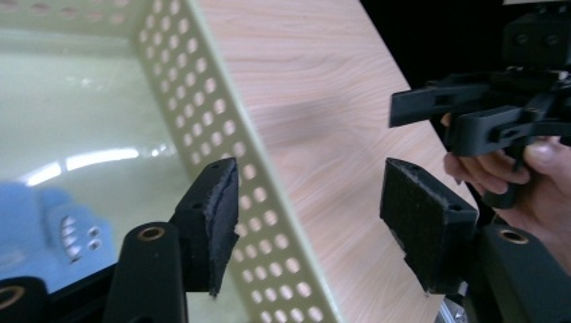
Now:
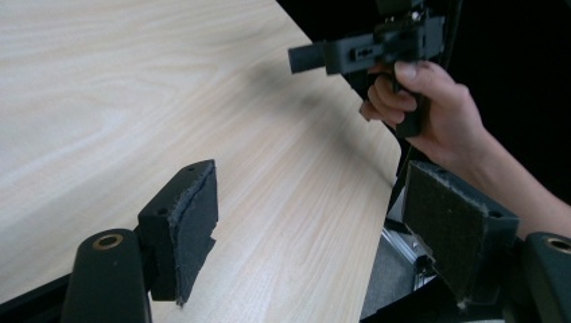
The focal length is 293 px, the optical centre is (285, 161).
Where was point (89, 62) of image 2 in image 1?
[335, 120]
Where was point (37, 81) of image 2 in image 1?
[320, 127]
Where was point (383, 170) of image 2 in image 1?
hidden
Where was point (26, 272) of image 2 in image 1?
[323, 211]
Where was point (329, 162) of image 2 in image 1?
hidden
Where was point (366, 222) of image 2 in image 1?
hidden
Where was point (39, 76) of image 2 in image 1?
[321, 124]
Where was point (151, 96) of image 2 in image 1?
[355, 142]
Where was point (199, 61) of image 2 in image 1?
[373, 125]
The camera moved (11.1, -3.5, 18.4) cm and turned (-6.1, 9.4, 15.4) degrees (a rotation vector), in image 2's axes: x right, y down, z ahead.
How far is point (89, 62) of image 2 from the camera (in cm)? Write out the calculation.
In image 1: (335, 120)
Lens distortion: small
With the camera's turn undone = (335, 120) rotated by (6.1, -9.4, -15.4) degrees = (271, 83)
Disparity in x = 271 - 89 = 182 px
Pixels from centre = 271 - 285 = -14 px
Depth = (focal length * move right - pixels from centre * move ahead) / disparity = (293 * 11.1 - (-14) * 18.4) / 182 = (3252.3 - (-257.6)) / 182 = 3509.9 / 182 = 19.3 cm
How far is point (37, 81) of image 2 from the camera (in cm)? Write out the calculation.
In image 1: (320, 127)
Lens distortion: small
With the camera's turn undone = (320, 127) rotated by (6.1, -9.4, -15.4) degrees = (258, 94)
Disparity in x = 258 - 37 = 221 px
Pixels from centre = 258 - 285 = -27 px
Depth = (focal length * move right - pixels from centre * move ahead) / disparity = (293 * 11.1 - (-27) * 18.4) / 221 = (3252.3 - (-496.8)) / 221 = 3749.1 / 221 = 17.0 cm
